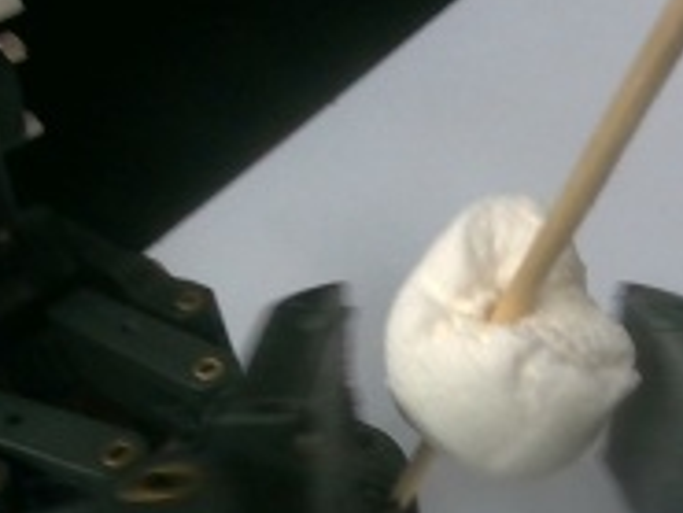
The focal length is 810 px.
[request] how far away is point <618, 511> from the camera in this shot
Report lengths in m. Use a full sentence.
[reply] From the lens, point <618, 511> is about 0.214 m away.
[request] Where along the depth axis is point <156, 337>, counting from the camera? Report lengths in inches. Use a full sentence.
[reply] From the viewpoint of this photo, point <156, 337> is 6.2 in away.
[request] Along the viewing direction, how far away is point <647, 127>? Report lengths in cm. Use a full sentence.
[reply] The depth of point <647, 127> is 31.0 cm.
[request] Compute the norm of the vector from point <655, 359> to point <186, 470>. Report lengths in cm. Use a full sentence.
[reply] Between point <655, 359> and point <186, 470>, the distance is 5.2 cm.
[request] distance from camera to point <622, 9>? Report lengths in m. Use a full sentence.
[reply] From the viewpoint of this photo, point <622, 9> is 0.377 m away.
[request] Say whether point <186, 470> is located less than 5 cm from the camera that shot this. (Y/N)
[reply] N
